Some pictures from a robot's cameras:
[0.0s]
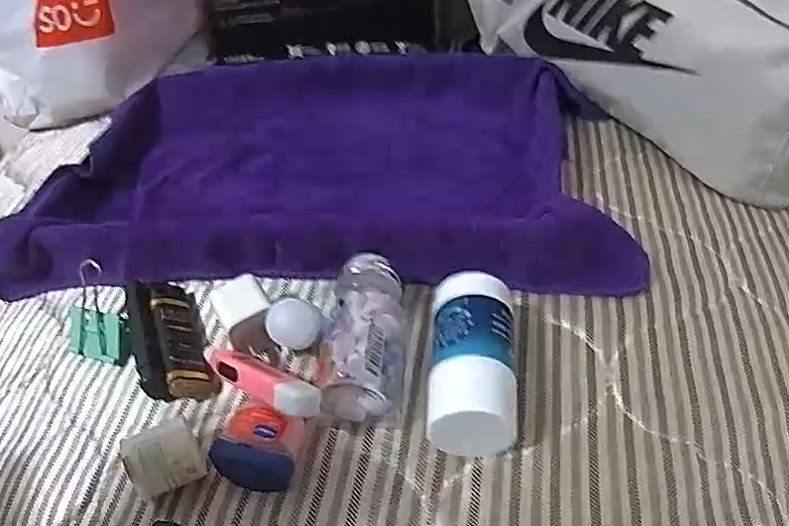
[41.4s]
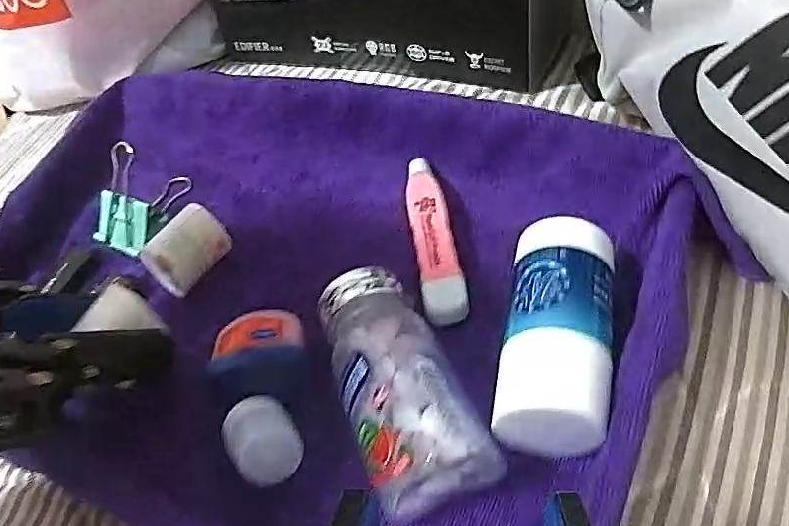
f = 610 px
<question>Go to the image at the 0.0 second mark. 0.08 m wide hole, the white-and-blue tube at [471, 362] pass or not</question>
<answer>yep</answer>
